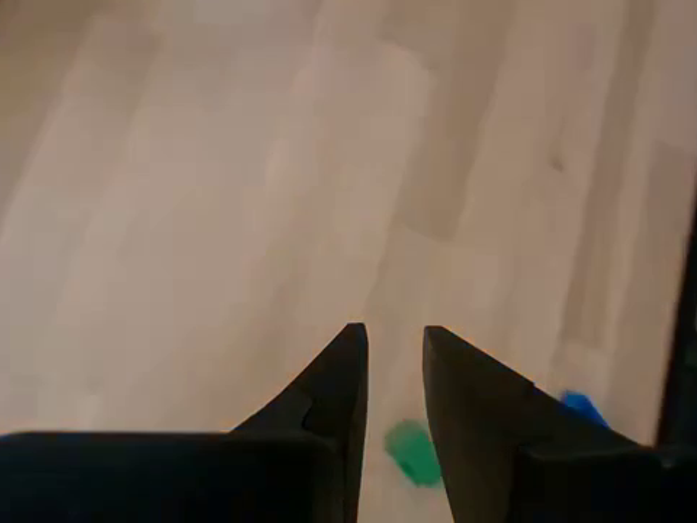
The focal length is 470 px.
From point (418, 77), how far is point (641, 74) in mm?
193

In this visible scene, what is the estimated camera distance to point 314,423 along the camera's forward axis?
2.44 inches

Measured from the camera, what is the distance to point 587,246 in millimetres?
356

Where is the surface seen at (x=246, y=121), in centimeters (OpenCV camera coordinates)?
(-7.0, -9.6, 32.1)

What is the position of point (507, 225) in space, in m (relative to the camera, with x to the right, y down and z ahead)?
(0.116, -0.026, 0.346)

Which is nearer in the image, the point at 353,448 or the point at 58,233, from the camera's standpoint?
the point at 353,448

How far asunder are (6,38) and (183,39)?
0.364ft

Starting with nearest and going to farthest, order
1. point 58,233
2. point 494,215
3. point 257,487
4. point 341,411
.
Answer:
point 257,487 → point 341,411 → point 58,233 → point 494,215

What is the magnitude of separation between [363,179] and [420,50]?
0.112 m

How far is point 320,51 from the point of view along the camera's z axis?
1.110 feet

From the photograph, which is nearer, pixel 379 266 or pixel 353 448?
pixel 353 448

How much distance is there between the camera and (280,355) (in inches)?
11.94

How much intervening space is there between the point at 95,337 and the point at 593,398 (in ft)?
1.117

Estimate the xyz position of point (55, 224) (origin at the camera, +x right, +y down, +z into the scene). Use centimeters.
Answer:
(-18.3, -2.3, 28.9)

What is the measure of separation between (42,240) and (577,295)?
0.366 metres

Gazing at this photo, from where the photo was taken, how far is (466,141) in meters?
0.350

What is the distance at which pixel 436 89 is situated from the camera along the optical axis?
0.351 m

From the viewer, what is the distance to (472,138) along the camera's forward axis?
1.150 feet

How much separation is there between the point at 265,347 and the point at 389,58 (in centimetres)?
22.6

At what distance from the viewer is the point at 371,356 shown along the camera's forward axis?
0.314m

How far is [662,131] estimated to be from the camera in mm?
384

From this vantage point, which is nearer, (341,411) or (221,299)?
(341,411)

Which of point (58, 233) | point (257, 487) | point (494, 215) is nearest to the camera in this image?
point (257, 487)
